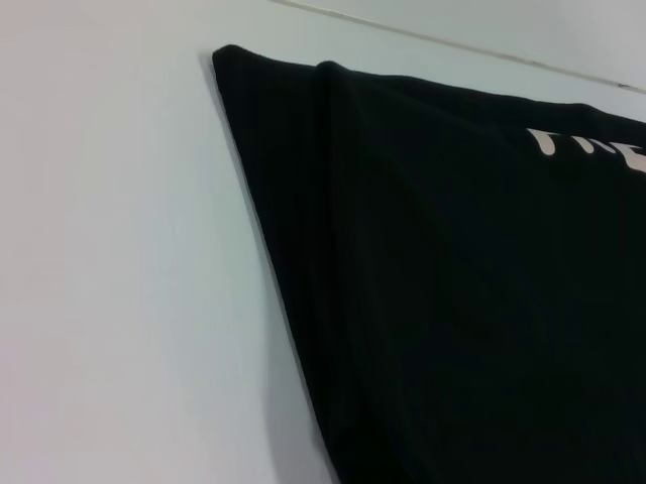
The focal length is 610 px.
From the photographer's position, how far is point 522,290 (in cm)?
27.0

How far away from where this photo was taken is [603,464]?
23.9cm

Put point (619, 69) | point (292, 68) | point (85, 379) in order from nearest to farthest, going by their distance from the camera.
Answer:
point (85, 379) → point (292, 68) → point (619, 69)

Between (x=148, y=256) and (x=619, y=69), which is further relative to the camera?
(x=619, y=69)

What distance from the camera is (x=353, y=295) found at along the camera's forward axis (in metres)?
0.22

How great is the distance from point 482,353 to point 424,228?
54 millimetres

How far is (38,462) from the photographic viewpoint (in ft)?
0.53

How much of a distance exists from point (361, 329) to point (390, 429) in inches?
1.32

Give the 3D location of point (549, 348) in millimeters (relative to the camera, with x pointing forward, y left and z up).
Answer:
(259, -97, -43)

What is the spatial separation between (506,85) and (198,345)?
0.29m

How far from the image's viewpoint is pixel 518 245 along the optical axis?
28.5 cm

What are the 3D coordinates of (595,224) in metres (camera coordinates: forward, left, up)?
(0.332, -0.149, 0.011)

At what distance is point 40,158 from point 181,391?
93mm

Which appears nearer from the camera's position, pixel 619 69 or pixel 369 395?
pixel 369 395

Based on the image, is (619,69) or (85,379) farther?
(619,69)

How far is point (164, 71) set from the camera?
0.26m

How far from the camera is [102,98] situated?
23.7cm

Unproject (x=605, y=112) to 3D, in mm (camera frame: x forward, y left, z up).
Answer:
(447, -207, 96)

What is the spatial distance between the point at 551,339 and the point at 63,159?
0.20 m

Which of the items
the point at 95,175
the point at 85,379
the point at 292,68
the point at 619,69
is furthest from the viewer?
the point at 619,69

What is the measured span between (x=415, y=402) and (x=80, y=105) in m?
0.16

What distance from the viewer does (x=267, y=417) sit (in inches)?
7.86

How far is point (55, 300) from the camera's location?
0.19 m
